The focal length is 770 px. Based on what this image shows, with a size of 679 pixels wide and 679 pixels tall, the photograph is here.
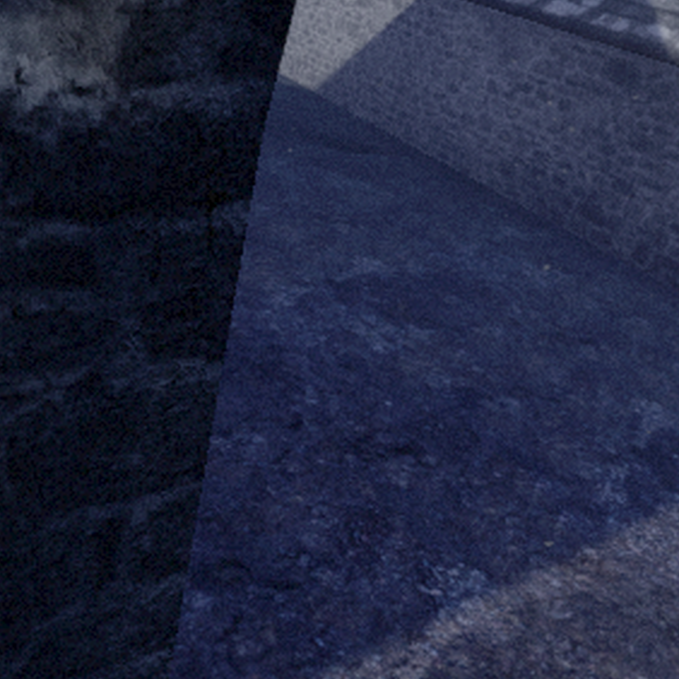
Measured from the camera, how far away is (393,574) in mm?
4279

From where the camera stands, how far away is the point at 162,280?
2.09m

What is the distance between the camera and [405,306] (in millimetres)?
7584

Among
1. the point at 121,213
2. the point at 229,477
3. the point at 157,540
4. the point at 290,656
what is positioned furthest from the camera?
the point at 229,477

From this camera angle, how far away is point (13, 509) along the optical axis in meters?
2.18

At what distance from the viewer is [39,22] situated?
1743 millimetres

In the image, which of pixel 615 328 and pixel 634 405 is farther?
pixel 615 328

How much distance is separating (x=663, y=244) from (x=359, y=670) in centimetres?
837

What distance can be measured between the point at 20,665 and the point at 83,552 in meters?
0.42

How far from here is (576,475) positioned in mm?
5539

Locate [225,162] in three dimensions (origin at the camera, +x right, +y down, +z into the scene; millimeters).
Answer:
(-289, -465, 2032)

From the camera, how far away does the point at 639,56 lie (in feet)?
33.8

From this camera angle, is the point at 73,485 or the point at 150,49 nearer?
the point at 150,49

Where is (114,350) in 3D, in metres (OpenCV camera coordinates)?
(-0.59, 0.02, 2.12)

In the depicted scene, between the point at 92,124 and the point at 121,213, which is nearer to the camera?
the point at 92,124

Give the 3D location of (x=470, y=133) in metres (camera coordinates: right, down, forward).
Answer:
(2.31, -3.59, 13.09)

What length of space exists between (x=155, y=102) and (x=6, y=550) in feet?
4.27

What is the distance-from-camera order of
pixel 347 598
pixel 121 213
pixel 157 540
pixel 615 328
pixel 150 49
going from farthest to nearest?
pixel 615 328, pixel 347 598, pixel 157 540, pixel 121 213, pixel 150 49

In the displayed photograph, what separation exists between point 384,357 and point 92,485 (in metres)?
4.35

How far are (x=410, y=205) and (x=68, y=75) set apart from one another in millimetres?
9287

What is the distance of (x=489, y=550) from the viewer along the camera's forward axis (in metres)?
4.62

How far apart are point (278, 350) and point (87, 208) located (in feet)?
14.4

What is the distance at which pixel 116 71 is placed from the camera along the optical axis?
1785 mm
